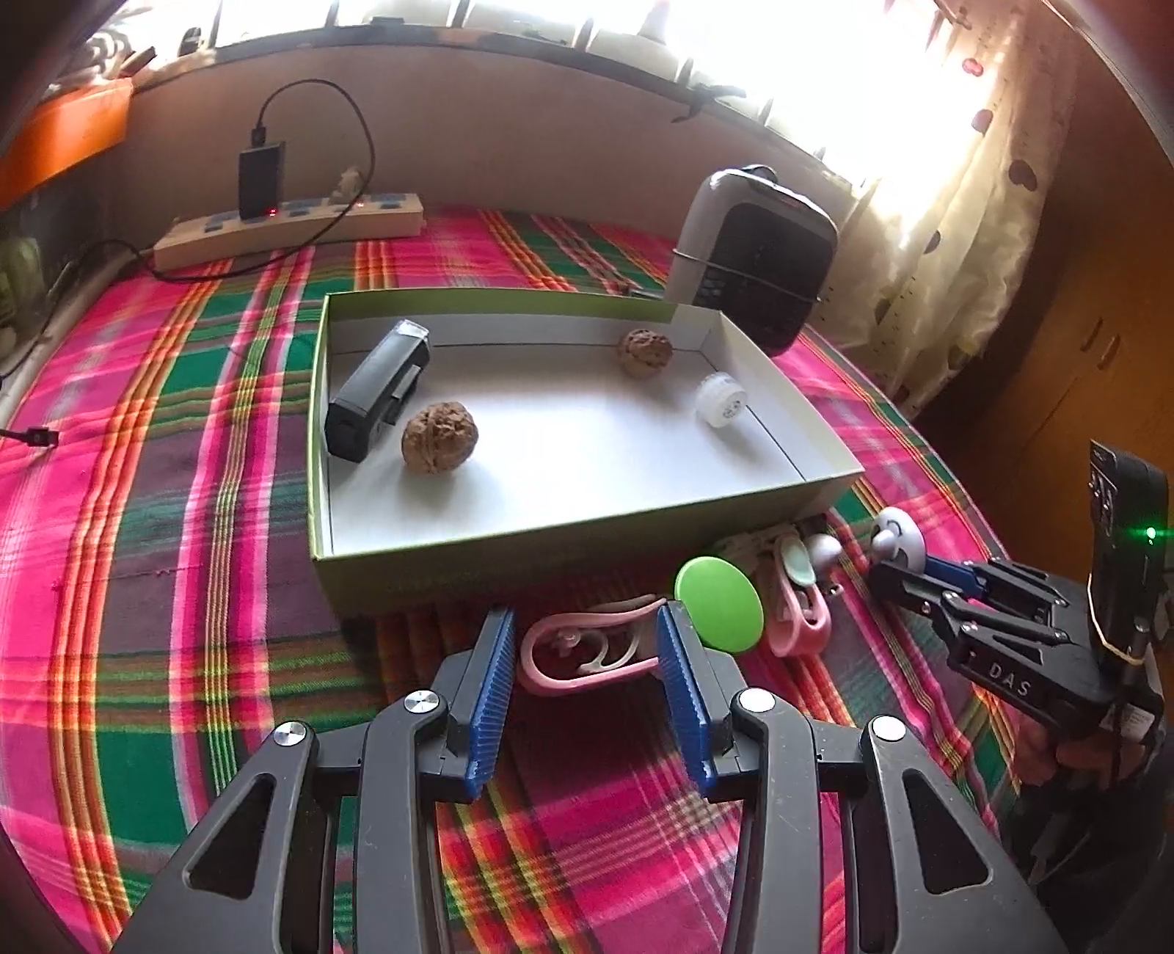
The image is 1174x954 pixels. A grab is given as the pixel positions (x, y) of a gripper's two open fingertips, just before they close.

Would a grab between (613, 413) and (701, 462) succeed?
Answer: No

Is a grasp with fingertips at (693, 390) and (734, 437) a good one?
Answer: Yes

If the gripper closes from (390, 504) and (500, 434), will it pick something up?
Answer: Yes

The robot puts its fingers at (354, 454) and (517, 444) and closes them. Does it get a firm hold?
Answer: No

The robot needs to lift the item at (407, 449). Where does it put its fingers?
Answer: [[392, 498], [497, 438]]

